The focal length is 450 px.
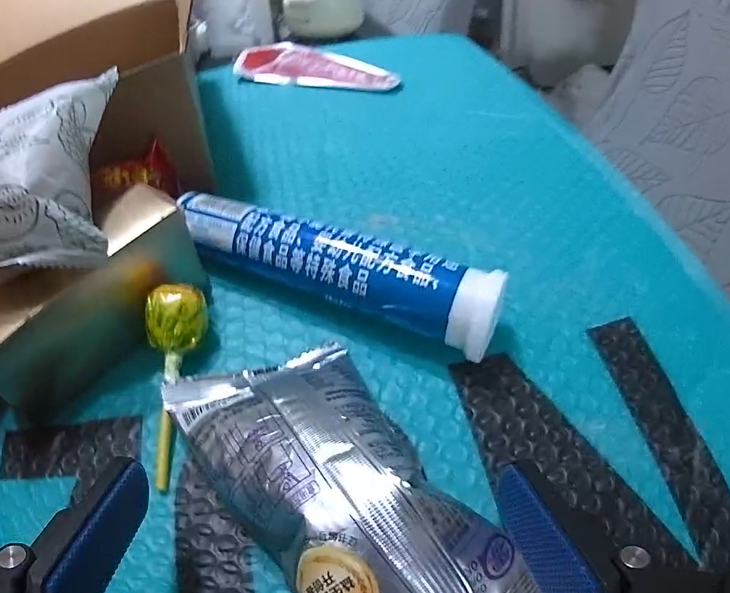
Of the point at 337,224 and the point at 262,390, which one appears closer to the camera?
the point at 262,390

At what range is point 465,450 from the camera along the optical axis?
136mm

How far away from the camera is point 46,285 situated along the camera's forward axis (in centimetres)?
12.9

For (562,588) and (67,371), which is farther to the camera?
(67,371)

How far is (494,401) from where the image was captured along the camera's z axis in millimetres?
148

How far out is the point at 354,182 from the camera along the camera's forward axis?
238mm

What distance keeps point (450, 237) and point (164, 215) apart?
0.410 ft

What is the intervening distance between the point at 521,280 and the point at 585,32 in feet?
6.89

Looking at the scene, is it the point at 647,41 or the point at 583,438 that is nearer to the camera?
the point at 583,438

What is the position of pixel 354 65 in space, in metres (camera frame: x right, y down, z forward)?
(-0.005, -0.193, 0.337)

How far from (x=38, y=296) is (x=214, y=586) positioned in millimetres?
114

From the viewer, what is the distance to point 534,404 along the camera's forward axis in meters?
0.14

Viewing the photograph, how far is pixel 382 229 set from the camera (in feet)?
0.69

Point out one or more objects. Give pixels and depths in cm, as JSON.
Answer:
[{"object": "silver packet", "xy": [354, 525], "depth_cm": 9.3}]

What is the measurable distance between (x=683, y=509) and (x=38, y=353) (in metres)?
0.23

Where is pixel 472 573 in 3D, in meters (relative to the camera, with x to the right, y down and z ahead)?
(0.027, 0.064, 0.088)

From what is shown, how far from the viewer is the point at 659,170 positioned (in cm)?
42.2

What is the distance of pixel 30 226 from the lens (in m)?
0.11
